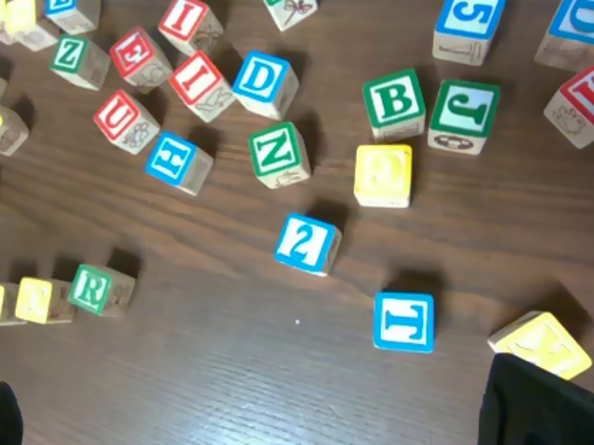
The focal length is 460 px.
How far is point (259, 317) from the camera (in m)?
0.30
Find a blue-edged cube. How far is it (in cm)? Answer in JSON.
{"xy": [404, 310], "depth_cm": 24.6}
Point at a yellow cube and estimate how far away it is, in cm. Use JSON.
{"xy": [381, 161], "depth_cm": 26.0}
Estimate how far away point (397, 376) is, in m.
0.27
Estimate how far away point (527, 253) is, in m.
0.26
